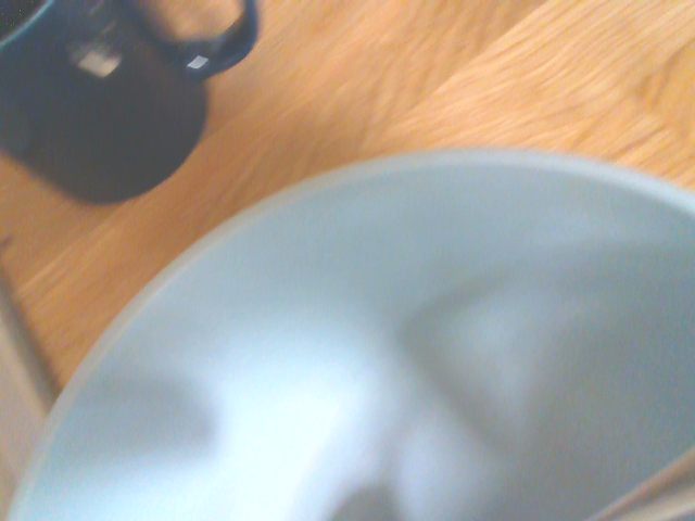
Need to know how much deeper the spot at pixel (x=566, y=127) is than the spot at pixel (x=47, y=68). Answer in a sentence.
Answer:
The camera's distance to the spot at pixel (x=566, y=127) is greater than its distance to the spot at pixel (x=47, y=68) by 4.8 centimeters.
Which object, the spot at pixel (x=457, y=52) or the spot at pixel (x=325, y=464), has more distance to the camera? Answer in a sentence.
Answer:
Of the spot at pixel (x=457, y=52) and the spot at pixel (x=325, y=464), the one sitting further away is the spot at pixel (x=457, y=52).
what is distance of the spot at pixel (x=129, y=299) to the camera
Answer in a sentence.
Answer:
The spot at pixel (x=129, y=299) sits 27.2 centimeters from the camera.
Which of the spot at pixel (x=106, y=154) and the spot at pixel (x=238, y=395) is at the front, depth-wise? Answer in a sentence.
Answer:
From the camera's viewpoint, the closer of the spot at pixel (x=106, y=154) and the spot at pixel (x=238, y=395) is the spot at pixel (x=238, y=395).
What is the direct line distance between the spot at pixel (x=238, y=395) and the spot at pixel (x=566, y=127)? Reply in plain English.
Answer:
Straight-line distance, the spot at pixel (x=238, y=395) to the spot at pixel (x=566, y=127): 16.0 centimeters.
